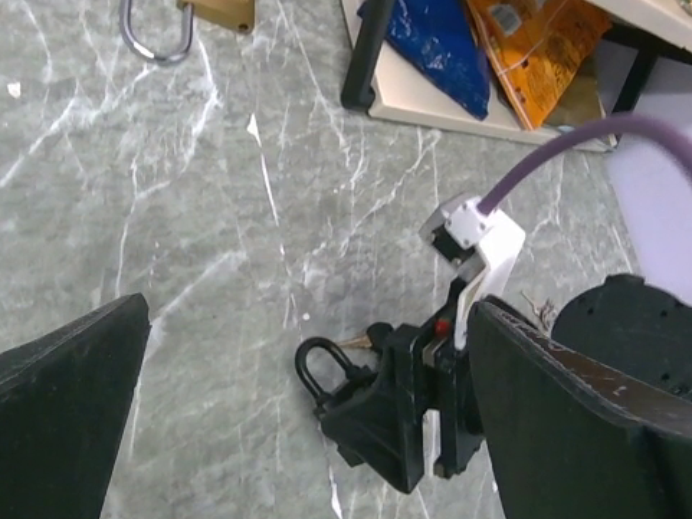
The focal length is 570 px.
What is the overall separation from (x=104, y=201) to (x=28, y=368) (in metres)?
0.30

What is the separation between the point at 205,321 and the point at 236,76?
0.21m

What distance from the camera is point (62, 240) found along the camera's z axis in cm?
34.9

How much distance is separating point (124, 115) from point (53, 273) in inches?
5.02

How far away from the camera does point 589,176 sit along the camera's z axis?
799 millimetres

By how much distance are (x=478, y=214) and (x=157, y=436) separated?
23.8cm

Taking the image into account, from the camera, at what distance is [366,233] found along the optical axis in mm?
509

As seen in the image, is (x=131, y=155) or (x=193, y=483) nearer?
(x=193, y=483)

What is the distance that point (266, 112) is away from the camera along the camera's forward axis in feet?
1.56

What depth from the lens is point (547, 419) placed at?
3.84 inches

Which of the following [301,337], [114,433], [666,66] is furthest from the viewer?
[666,66]

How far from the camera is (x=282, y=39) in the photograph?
1.680ft

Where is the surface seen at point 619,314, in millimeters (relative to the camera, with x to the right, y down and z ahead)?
(110, 22, 229)

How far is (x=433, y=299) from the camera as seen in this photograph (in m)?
0.54

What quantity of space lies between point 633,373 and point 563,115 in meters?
0.56

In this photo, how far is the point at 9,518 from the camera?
8.6 cm

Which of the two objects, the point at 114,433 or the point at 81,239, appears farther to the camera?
the point at 81,239

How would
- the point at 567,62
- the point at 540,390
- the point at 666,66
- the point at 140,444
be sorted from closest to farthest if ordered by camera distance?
1. the point at 540,390
2. the point at 140,444
3. the point at 567,62
4. the point at 666,66

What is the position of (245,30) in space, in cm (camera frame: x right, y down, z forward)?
(-8.8, -20.0, 48.4)

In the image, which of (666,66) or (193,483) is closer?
(193,483)

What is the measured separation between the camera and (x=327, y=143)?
1.673ft

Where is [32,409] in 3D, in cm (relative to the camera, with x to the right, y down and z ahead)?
(-5.2, 2.5, 9.1)

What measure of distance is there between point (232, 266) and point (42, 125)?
0.521ft
